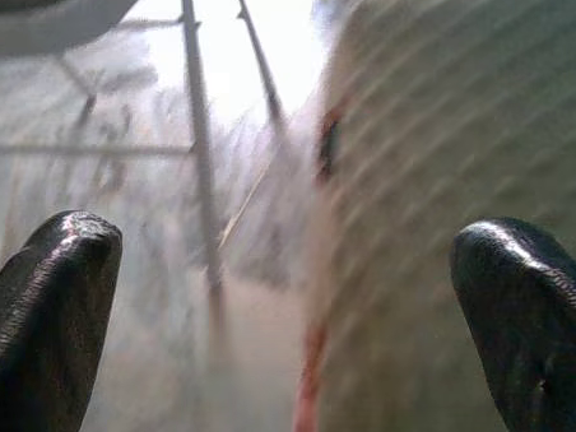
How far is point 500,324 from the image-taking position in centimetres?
8.7

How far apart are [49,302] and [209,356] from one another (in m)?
0.615

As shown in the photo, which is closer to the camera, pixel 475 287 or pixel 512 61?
pixel 475 287

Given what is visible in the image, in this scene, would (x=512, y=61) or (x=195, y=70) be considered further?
(x=195, y=70)

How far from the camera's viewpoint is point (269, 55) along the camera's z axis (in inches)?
41.45

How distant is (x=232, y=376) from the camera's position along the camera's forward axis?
0.632 m

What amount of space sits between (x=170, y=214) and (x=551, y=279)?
2.557ft

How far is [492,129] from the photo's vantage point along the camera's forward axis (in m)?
0.244

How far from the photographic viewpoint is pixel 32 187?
0.909 meters

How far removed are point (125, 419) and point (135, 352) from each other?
0.088 m

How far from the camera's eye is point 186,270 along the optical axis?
2.463 feet

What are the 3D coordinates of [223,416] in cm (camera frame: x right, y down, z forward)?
(-7.5, 23.3, 60.1)

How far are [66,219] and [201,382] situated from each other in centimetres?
58.2

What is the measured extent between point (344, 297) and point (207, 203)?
18.74 inches

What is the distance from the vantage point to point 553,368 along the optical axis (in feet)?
0.236

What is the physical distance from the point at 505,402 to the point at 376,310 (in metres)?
0.132

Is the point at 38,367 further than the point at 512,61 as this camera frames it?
No

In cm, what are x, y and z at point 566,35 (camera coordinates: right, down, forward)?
(14.0, -9.1, 27.1)

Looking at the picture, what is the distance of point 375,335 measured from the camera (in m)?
0.214

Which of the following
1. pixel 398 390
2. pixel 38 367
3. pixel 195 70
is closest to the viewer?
pixel 38 367

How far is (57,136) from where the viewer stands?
99.3 cm

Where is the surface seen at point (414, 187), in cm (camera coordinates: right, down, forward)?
(5.7, -1.3, 23.9)

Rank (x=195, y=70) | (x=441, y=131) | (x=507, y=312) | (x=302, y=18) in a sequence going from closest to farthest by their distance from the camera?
(x=507, y=312) < (x=441, y=131) < (x=195, y=70) < (x=302, y=18)
